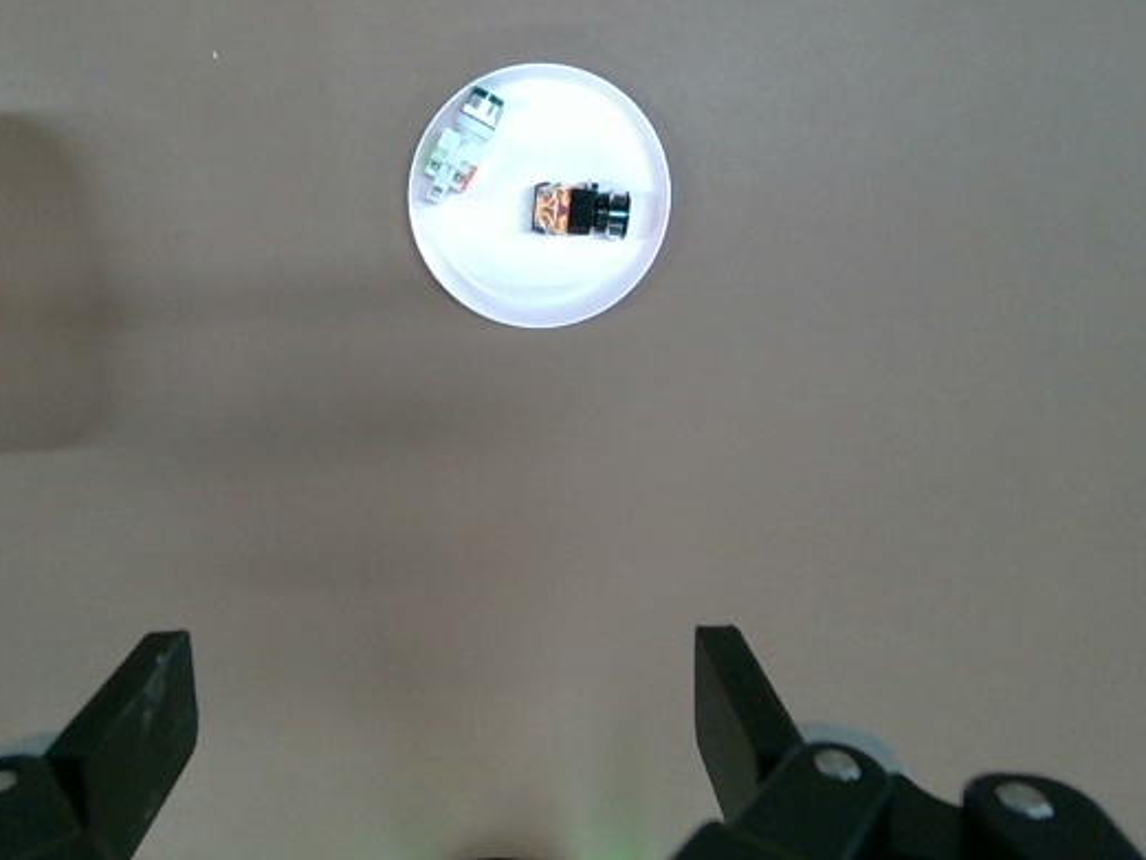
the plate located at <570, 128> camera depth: 60.0 cm
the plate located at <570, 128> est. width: 18.3 cm
